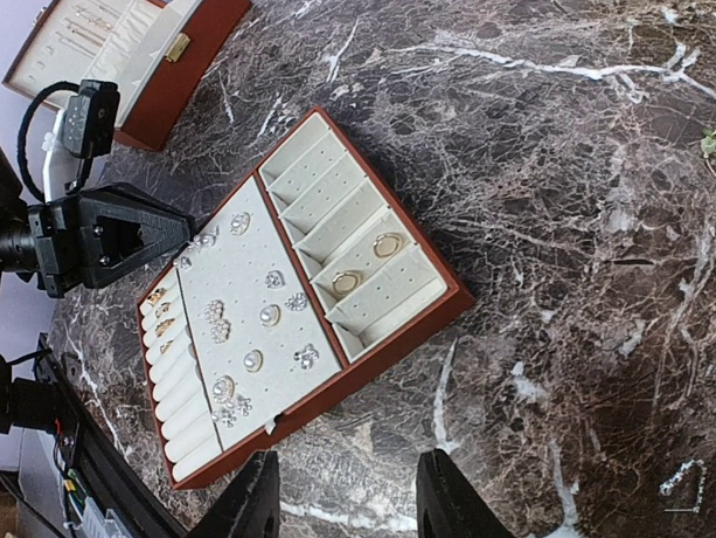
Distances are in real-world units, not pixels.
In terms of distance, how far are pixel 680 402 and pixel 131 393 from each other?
378 mm

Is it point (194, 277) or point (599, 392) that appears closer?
point (599, 392)

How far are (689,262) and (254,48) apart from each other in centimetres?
41.5

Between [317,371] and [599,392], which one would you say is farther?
[317,371]

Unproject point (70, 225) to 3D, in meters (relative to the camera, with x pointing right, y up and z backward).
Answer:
(-0.189, 0.029, -0.216)

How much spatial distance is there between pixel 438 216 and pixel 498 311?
57 mm

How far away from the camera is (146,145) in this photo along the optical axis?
0.40 metres

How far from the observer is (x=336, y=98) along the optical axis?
0.868ft

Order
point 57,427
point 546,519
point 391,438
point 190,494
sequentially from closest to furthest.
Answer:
1. point 546,519
2. point 391,438
3. point 190,494
4. point 57,427

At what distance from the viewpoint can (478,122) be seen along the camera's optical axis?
0.647ft

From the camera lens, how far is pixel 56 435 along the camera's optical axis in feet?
1.18

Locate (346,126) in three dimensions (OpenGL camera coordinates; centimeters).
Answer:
(-0.7, 9.3, -25.1)

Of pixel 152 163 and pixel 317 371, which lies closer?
pixel 317 371

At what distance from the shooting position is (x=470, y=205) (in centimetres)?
18.6

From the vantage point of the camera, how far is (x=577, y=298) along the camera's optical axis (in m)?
0.15

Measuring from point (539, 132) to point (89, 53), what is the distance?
0.62 meters

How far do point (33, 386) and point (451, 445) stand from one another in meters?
0.48

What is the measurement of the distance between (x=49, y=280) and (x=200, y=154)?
0.19 metres

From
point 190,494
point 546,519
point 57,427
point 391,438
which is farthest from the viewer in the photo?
point 57,427

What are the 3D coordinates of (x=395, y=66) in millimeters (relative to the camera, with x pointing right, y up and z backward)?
(26, 135, -244)

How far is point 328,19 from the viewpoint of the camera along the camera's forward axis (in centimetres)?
31.0

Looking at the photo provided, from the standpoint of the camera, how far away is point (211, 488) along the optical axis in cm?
22.0

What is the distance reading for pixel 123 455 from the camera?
28.7cm
